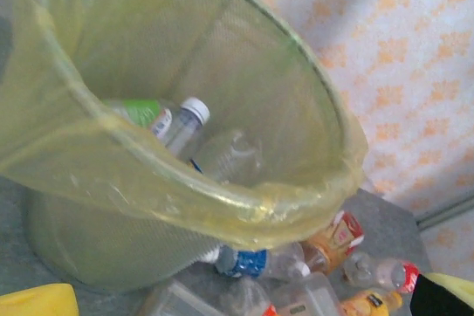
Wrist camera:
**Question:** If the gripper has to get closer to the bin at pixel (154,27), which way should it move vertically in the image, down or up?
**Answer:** Up

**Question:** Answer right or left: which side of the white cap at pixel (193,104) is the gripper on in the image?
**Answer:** Right

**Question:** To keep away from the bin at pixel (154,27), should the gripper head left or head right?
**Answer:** Right

